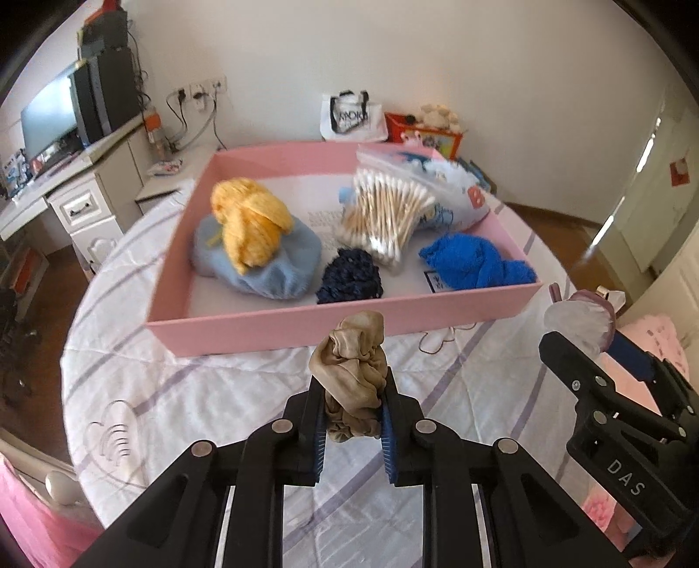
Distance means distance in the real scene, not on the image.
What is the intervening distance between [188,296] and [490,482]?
0.831ft

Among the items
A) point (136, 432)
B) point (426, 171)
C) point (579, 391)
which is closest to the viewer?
point (579, 391)

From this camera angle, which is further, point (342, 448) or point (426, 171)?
point (426, 171)

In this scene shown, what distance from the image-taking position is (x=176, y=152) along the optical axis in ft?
3.395

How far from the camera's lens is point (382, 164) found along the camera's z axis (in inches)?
9.49

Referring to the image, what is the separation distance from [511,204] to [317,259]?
2074mm

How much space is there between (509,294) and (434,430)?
0.568 feet

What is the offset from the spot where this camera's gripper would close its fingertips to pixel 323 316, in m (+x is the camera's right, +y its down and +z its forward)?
(-0.018, -0.029, 0.046)

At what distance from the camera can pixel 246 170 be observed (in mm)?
330

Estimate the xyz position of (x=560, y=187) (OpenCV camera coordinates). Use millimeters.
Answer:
(1675, -959, 1580)

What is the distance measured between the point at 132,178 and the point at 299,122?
32.61 inches

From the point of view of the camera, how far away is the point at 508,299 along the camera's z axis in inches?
8.30

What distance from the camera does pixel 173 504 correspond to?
4.7 cm

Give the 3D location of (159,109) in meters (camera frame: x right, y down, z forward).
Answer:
(-0.922, -0.951, 0.813)

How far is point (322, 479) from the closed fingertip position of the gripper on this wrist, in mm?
86

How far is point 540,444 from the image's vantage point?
17.2 centimetres

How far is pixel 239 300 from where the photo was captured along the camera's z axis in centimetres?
22.4

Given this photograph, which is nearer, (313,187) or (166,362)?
(166,362)

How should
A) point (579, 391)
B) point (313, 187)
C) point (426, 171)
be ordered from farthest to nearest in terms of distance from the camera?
point (313, 187), point (426, 171), point (579, 391)

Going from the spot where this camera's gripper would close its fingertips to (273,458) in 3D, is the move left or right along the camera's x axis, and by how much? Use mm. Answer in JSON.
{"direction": "left", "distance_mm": 21}

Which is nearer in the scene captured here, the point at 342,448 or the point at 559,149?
the point at 342,448

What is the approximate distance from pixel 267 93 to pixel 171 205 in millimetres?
1065

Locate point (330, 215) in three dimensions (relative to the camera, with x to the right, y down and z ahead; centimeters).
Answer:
(-2.4, -10.5, 30.5)

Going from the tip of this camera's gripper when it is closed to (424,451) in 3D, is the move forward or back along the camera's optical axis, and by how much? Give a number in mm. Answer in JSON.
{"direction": "back", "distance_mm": 59}

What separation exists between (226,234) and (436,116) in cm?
133.7

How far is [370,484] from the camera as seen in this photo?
15.8 centimetres

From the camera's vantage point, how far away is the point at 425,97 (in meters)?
1.062
